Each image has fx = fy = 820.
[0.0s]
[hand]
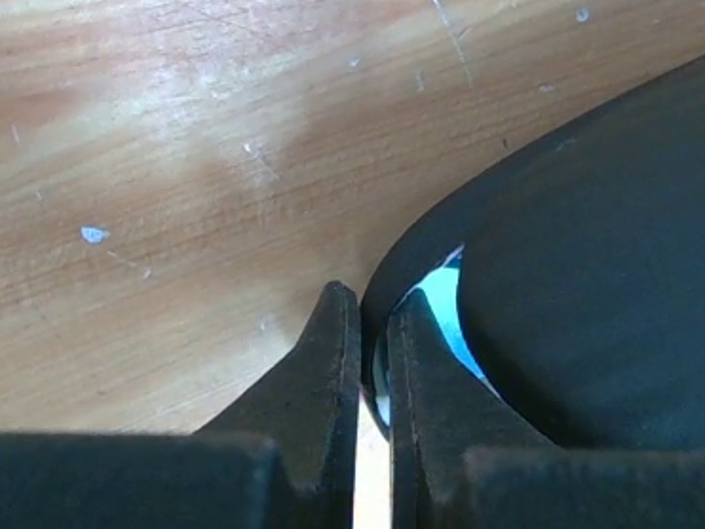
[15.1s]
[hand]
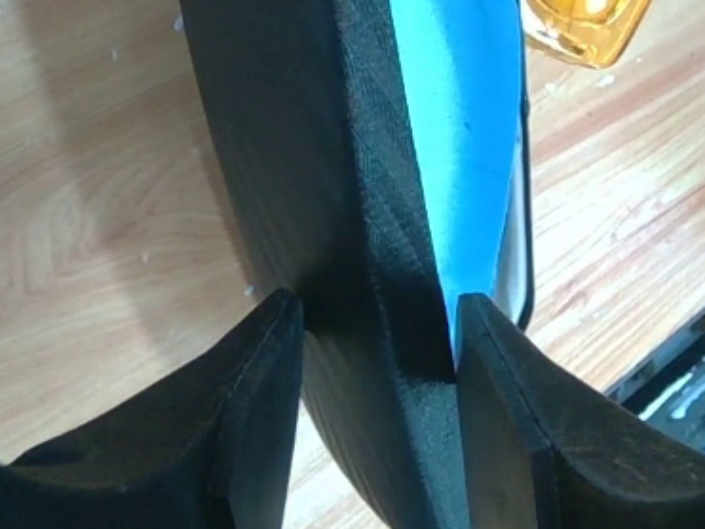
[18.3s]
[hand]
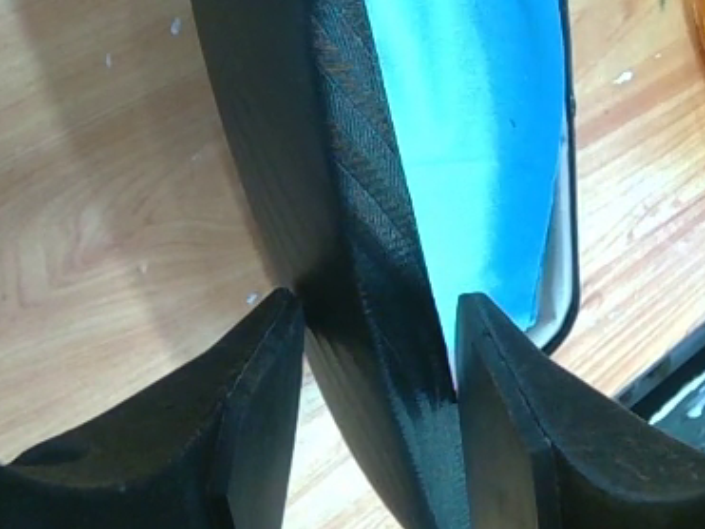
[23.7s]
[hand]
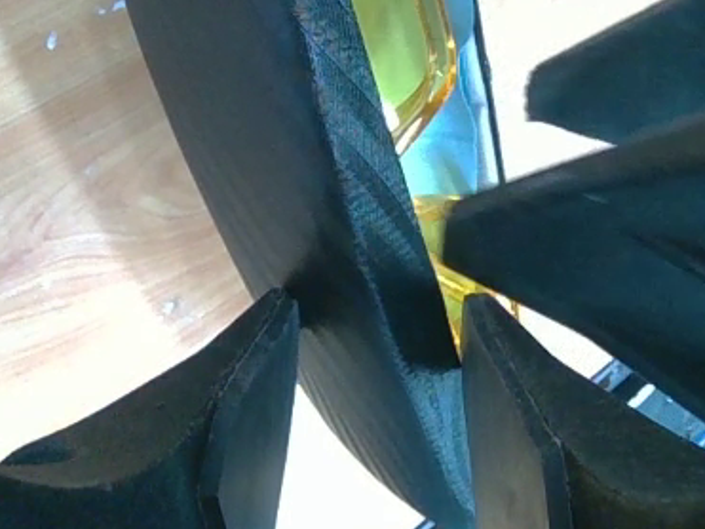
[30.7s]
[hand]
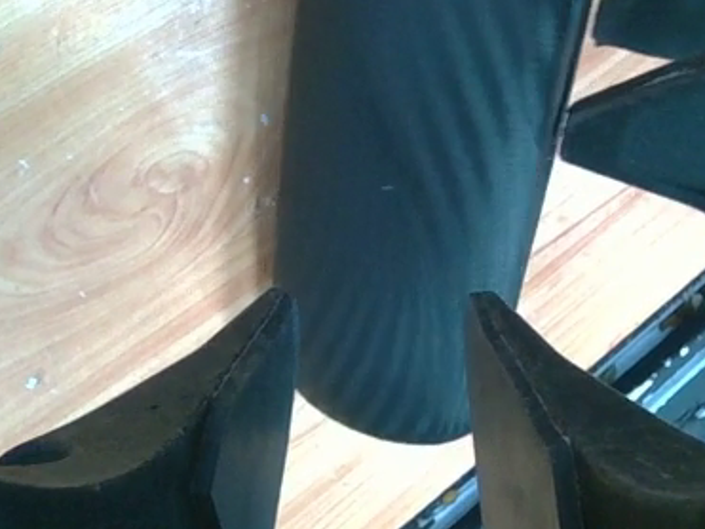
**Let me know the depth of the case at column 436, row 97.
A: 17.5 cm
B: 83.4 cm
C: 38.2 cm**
A: 17.5 cm

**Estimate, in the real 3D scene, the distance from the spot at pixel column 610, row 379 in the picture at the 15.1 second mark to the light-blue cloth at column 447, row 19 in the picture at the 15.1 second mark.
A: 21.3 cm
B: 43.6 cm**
A: 21.3 cm

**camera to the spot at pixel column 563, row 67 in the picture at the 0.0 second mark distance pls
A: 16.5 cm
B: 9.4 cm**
A: 16.5 cm

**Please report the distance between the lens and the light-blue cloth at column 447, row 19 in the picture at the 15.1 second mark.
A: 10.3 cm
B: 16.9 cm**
B: 16.9 cm

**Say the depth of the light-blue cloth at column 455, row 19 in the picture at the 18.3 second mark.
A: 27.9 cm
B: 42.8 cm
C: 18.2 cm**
C: 18.2 cm

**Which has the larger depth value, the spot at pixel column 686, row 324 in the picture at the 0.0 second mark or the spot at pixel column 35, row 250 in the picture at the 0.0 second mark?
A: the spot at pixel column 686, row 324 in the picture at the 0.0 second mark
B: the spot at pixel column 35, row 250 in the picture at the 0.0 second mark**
B: the spot at pixel column 35, row 250 in the picture at the 0.0 second mark

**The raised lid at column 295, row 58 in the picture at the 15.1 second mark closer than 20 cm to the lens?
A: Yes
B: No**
A: Yes

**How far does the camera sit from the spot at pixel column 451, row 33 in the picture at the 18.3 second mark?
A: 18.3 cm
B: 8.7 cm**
A: 18.3 cm

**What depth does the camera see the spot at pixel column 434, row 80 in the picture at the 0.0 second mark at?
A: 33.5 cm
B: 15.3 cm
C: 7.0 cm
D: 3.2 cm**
B: 15.3 cm

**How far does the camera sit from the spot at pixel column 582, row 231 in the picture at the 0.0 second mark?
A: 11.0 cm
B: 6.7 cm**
A: 11.0 cm

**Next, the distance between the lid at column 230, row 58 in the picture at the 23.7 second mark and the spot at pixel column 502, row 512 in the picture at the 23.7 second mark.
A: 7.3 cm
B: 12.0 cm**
A: 7.3 cm

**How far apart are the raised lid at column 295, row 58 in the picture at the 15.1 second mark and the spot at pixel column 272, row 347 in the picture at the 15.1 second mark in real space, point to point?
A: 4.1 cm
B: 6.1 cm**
A: 4.1 cm

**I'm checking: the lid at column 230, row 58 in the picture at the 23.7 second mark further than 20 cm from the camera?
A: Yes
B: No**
B: No

